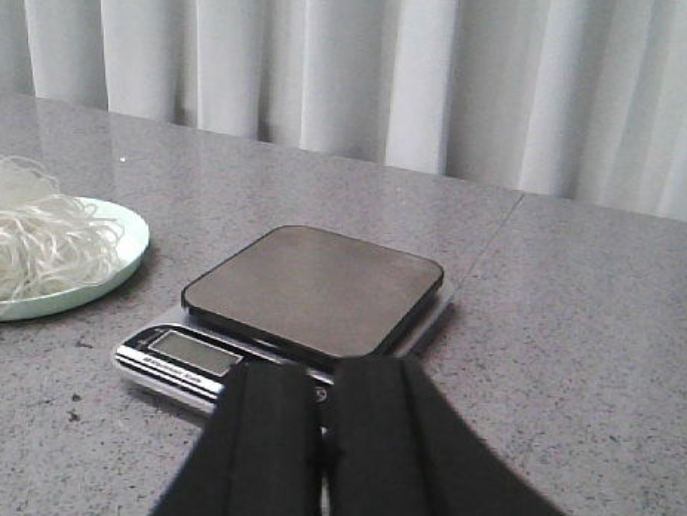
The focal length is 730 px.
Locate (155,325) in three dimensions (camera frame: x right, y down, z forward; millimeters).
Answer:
(-117, 42, 451)

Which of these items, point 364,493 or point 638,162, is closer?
point 364,493

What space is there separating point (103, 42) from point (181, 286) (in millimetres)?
517

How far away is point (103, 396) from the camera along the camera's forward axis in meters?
0.420

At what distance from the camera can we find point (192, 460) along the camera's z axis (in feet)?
0.279

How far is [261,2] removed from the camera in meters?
0.829

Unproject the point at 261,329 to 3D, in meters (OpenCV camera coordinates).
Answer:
(-0.048, 0.042, 0.426)

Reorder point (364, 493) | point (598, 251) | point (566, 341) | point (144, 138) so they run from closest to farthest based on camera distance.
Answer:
point (364, 493), point (566, 341), point (598, 251), point (144, 138)

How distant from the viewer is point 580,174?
2.489 ft

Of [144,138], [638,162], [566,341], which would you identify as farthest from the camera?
[144,138]

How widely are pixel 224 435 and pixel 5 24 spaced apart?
1.099 meters

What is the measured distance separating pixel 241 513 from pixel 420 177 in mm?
719

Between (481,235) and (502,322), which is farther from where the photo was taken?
(481,235)

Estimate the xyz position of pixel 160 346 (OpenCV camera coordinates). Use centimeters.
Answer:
(-10.8, 5.2, 43.1)

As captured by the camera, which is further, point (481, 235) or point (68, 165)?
point (68, 165)

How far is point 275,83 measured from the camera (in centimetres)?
87.4

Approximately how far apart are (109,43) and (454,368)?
669 millimetres

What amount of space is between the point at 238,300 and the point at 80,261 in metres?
0.120

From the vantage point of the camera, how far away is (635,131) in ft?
2.384

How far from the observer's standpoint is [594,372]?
47.4cm

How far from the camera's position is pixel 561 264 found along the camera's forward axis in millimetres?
612

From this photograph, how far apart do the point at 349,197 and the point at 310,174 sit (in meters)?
0.074

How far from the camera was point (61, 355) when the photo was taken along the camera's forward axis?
45.5 cm
